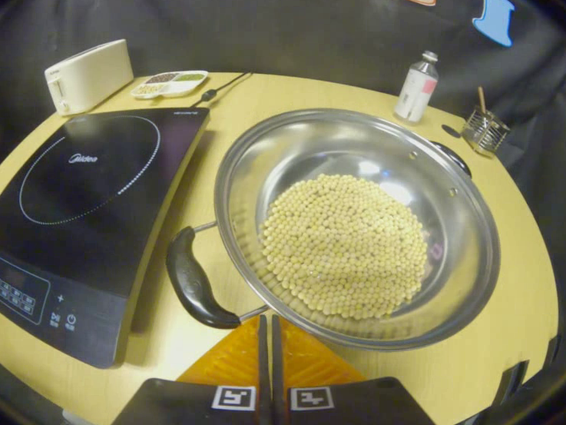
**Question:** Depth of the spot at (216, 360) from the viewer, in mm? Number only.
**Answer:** 87

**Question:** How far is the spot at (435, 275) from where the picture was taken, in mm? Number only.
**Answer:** 209

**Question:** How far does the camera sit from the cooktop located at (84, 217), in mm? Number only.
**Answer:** 172

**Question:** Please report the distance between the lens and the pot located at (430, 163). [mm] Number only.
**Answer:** 257

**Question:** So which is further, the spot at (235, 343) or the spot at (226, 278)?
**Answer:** spot at (226, 278)

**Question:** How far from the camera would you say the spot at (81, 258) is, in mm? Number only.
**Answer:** 148

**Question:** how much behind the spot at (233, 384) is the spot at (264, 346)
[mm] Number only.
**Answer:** 33

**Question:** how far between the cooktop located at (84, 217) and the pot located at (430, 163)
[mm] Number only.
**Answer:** 377

